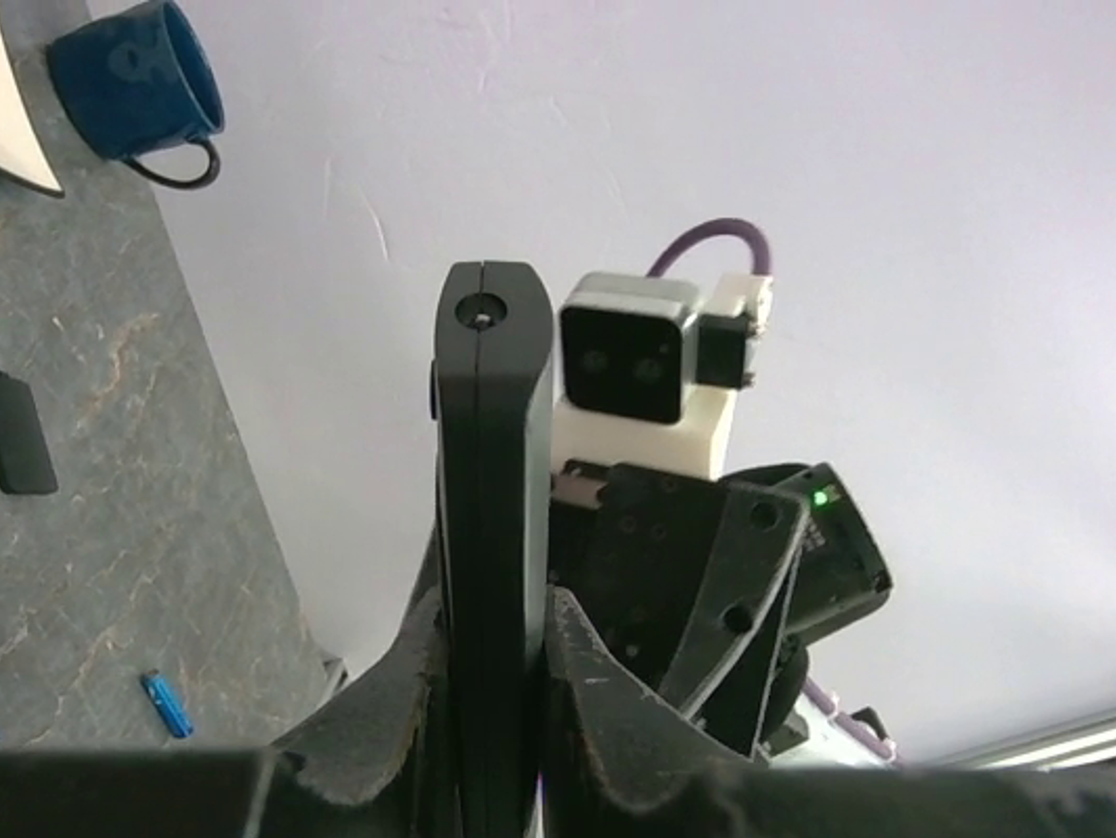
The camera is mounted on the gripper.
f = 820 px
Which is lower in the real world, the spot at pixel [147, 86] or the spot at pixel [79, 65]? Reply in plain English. The one that's lower is the spot at pixel [79, 65].
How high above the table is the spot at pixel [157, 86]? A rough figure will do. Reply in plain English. The spot at pixel [157, 86] is 7cm above the table.
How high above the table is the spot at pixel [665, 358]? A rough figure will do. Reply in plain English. Relative to the table, the height of the spot at pixel [665, 358] is 28cm.
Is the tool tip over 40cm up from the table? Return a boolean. false
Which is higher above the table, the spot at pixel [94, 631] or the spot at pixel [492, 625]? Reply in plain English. Of the spot at pixel [94, 631] and the spot at pixel [492, 625], the spot at pixel [492, 625] is higher.
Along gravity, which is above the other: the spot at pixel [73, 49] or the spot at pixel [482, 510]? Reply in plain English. Of the spot at pixel [73, 49] and the spot at pixel [482, 510], the spot at pixel [482, 510] is higher.
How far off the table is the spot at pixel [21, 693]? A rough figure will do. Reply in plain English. Relative to the table, the height of the spot at pixel [21, 693] is 0cm.
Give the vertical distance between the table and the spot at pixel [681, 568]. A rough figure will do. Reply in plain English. The spot at pixel [681, 568] is 27cm above the table.
